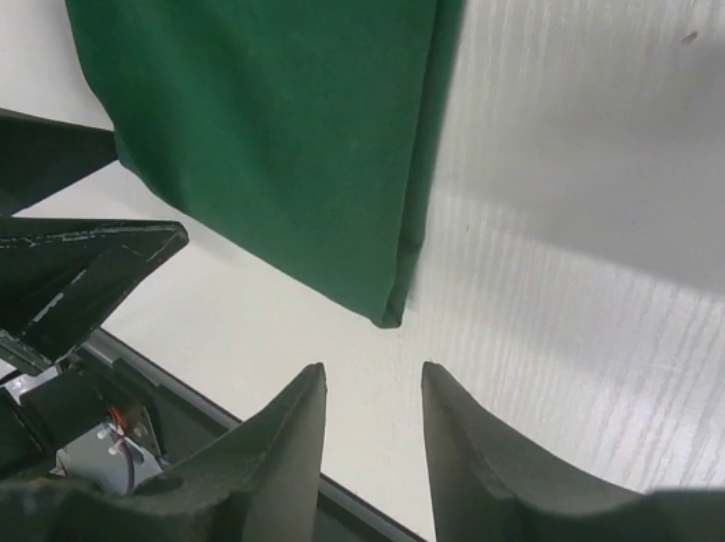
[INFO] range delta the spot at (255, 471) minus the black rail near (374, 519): -22.9 cm.
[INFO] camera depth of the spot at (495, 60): 15.5 cm.
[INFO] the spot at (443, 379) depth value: 12.1 cm.
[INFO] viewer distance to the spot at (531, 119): 15.5 cm.
